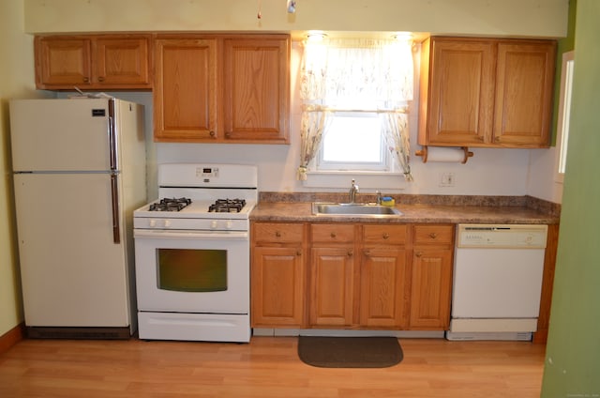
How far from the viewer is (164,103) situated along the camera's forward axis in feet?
10.3

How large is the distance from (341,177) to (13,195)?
2.36m

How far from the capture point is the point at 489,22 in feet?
9.80

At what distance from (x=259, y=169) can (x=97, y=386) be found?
6.07 feet

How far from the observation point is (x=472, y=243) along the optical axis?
9.72 ft

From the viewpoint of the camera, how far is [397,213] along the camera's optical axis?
10.3ft

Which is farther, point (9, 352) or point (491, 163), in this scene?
point (491, 163)

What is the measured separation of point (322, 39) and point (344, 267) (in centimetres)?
166

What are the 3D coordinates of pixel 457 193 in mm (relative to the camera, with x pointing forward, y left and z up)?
(3533, -1272, 42)

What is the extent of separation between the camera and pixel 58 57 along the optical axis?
3129 millimetres

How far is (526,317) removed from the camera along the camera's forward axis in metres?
3.05

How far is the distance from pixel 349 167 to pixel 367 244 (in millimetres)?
822

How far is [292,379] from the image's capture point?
261 cm

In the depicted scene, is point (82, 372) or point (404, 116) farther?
point (404, 116)

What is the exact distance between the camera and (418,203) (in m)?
3.54

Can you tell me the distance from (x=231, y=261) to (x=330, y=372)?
94cm

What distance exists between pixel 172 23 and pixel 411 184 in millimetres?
2137

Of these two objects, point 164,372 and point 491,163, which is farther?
point 491,163

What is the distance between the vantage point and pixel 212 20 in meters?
3.00

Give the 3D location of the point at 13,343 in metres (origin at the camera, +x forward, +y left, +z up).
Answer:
(2.97, 1.94, -0.97)

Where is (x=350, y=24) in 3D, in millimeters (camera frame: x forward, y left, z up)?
(2990, -342, 1185)
